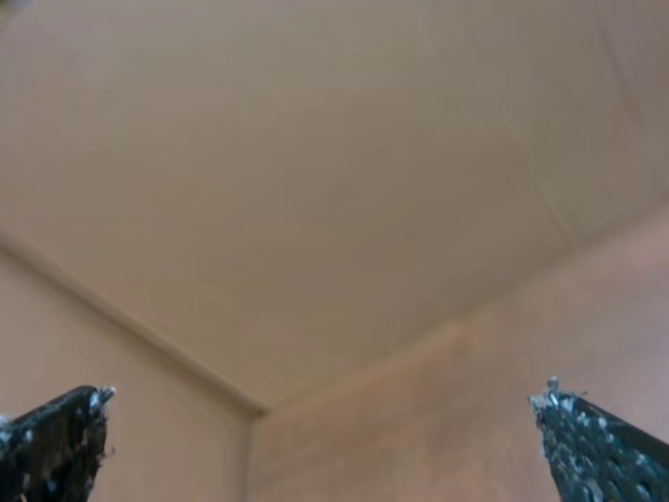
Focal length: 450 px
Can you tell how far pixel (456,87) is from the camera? 22.0 inches
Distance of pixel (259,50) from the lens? 20.8 inches
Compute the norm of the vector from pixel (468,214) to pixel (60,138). 22.6 inches
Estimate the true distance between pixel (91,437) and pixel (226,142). 21.5 inches
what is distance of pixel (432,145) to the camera 23.9 inches
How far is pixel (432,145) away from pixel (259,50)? 9.9 inches
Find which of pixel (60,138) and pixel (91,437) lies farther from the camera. pixel (60,138)
